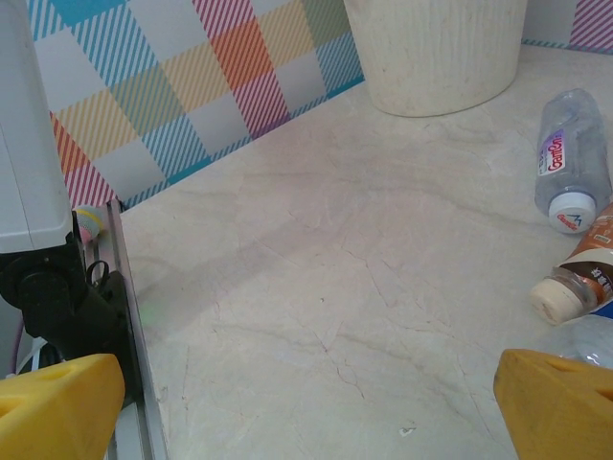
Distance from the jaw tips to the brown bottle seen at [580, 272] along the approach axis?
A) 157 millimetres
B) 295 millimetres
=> A
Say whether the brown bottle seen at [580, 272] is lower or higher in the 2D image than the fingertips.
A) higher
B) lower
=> A
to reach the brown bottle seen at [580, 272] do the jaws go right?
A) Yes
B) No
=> A
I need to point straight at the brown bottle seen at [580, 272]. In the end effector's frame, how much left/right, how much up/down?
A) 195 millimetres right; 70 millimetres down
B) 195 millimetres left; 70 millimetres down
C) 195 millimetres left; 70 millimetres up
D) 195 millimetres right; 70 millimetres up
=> A
